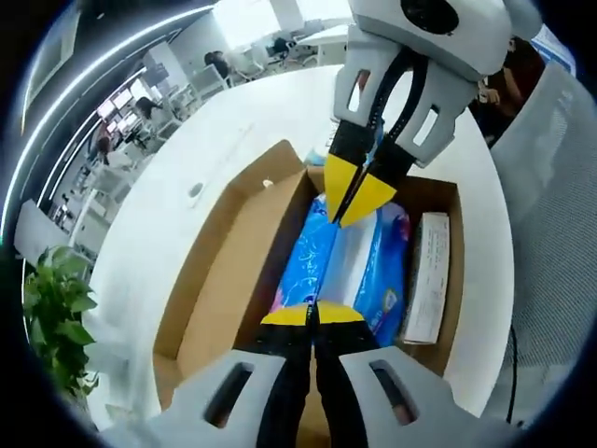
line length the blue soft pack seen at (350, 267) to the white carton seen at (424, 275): 3 inches
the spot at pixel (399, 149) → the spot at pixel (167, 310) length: 12 inches
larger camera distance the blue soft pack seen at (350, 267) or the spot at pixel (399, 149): the blue soft pack seen at (350, 267)
